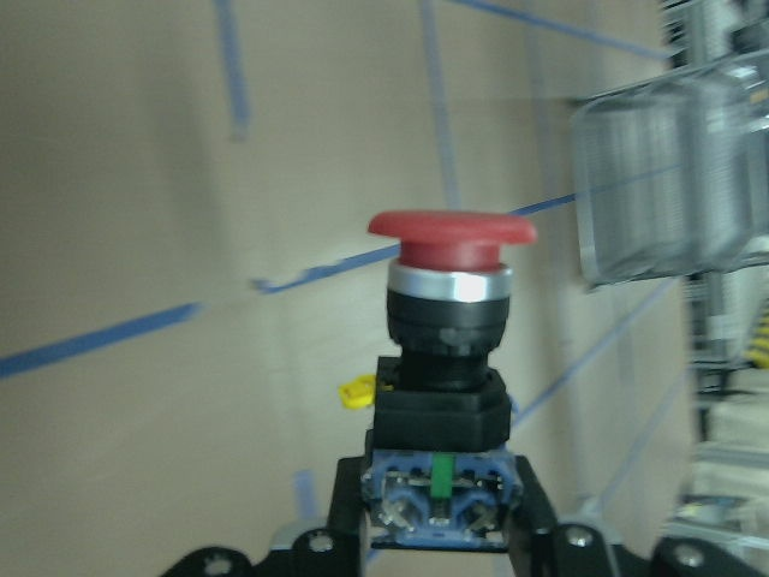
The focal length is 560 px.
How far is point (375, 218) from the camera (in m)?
0.137
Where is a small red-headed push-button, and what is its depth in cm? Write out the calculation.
Location: (439, 239)
Opposite edges: (450, 271), (453, 212)
Size in pixels = sqrt((453 - 450)^2 + (271 - 212)^2) = 59 px
True size ≈ 1.4 cm
Depth = focal length * true size / size in pixels = 560 * 1.4 / 59 = 13.3 cm
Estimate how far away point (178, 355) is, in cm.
36.5
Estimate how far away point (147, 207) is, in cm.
34.9
